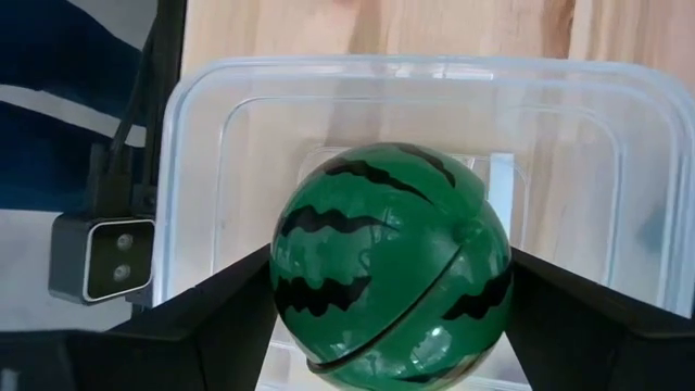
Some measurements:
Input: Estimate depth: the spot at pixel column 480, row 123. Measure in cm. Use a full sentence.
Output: Relative to the camera, the spot at pixel column 480, row 123 sits at a depth of 18.7 cm.
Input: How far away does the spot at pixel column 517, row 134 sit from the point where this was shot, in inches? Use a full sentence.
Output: The spot at pixel column 517, row 134 has a depth from the camera of 7.2 in.
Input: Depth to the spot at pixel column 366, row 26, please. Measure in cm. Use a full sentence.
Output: From the viewpoint of this photo, the spot at pixel column 366, row 26 is 19.9 cm away.
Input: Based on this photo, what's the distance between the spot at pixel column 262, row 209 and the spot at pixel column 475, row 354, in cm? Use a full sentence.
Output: distance from the spot at pixel column 262, row 209 to the spot at pixel column 475, row 354 is roughly 16.4 cm
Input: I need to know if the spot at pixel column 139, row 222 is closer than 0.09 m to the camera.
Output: no
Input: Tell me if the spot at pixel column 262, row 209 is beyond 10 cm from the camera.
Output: yes
